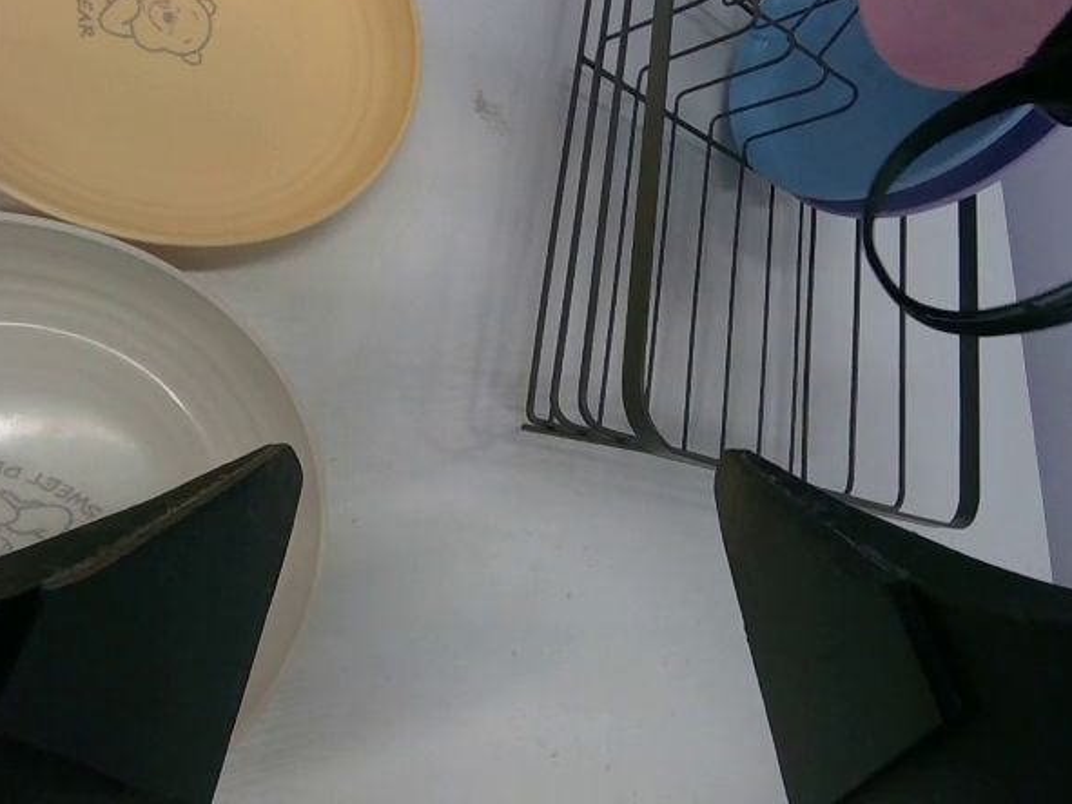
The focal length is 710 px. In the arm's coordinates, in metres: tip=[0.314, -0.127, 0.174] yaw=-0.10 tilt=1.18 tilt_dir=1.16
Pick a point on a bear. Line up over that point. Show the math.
Bear: pixel (151, 9)
Where the gripper would land: (280, 484)
Gap right in the picture ≈ -0.064 m
Gap up in the picture ≈ 0.176 m
Picture right, in the arm's axes = (cos(yaw), sin(yaw)) = (cos(-0.10), sin(-0.10)) = (0.995, -0.100)
Picture up, in the arm's axes = (-sin(yaw), cos(yaw)) = (0.100, 0.995)
Move = gap right · picture right + gap up · picture up = -0.064 · (0.995, -0.100) + 0.176 · (0.100, 0.995) = (-0.046, 0.182) m
Target = tip + move = (0.314, -0.127) + (-0.046, 0.182) = (0.268, 0.055) m
Length of the move = √((-0.046)² + 0.182²) = 0.188 m
Lined up before moving (within 0.02 m)? 0.188 ≥ 0.02, so no
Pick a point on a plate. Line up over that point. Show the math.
Plate: pixel (171, 88)
Where the gripper would land: (280, 484)
Gap right in the picture ≈ -0.054 m
Gap up in the picture ≈ 0.147 m
Picture right, in the arm's axes = (cos(yaw), sin(yaw)) = (cos(-0.10), sin(-0.10)) = (0.995, -0.100)
Picture up, in the arm's axes = (-sin(yaw), cos(yaw)) = (0.100, 0.995)
Move = gap right · picture right + gap up · picture up = -0.054 · (0.995, -0.100) + 0.147 · (0.100, 0.995) = (-0.039, 0.152) m
Target = tip + move = (0.314, -0.127) + (-0.039, 0.152) = (0.275, 0.025) m
Length of the move = √((-0.039)² + 0.152²) = 0.157 m
Lined up before moving (within 0.02 m)? 0.157 ≥ 0.02, so no
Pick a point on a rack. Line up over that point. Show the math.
Rack: pixel (708, 322)
Where the gripper would land: (280, 484)
Gap right in the picture ≈ 0.247 m
Gap up in the picture ≈ 0.105 m
Picture right, in the arm's axes = (cos(yaw), sin(yaw)) = (cos(-0.10), sin(-0.10)) = (0.995, -0.100)
Picture up, in the arm's axes = (-sin(yaw), cos(yaw)) = (0.100, 0.995)
Move = gap right · picture right + gap up · picture up = 0.247 · (0.995, -0.100) + 0.105 · (0.100, 0.995) = (0.256, 0.080) m
Target = tip + move = (0.314, -0.127) + (0.256, 0.080) = (0.570, -0.047) m
Length of the move = √(0.256² + 0.080²) = 0.268 m
Lined up before moving (within 0.02 m)? 0.268 ≥ 0.02, so no
